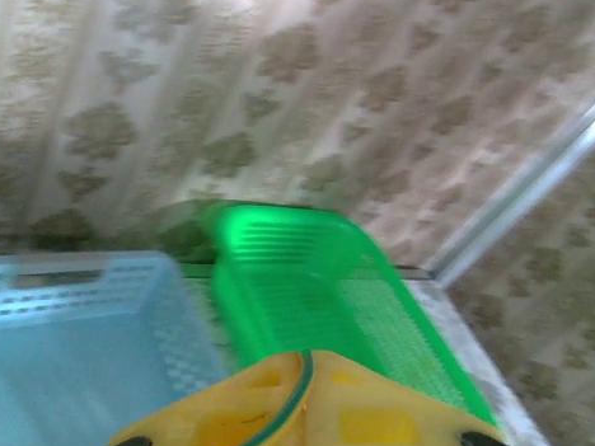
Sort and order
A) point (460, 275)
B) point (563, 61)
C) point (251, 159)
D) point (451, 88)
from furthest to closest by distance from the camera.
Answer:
point (460, 275)
point (563, 61)
point (451, 88)
point (251, 159)

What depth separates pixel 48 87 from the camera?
0.40 m

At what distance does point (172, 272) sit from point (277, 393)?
16.98 inches

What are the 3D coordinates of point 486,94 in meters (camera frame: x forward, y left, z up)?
(0.655, -0.253, 0.172)

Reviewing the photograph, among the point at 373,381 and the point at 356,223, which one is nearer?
the point at 373,381

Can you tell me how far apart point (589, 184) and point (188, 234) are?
0.64 meters

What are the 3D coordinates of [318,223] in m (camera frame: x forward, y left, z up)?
(0.685, -0.029, 0.000)

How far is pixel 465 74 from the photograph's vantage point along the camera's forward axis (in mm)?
607

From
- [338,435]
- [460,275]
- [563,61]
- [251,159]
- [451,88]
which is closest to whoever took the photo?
[338,435]

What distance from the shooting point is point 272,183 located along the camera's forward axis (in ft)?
2.01

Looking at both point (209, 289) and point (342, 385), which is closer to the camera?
point (342, 385)

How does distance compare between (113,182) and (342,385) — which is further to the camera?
(113,182)

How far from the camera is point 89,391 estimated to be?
17.55 inches

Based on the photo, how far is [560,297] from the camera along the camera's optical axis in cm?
82.9

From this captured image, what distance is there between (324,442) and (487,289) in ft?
3.07

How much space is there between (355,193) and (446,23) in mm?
261

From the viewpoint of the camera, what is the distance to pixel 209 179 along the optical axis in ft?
1.85

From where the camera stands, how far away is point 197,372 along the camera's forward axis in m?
0.46

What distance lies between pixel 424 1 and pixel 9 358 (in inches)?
20.32

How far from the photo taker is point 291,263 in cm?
70.8

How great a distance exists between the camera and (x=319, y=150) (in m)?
0.60

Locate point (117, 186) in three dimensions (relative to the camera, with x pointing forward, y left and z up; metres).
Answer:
(0.514, 0.188, 0.039)

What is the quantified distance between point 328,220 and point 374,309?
0.448 feet
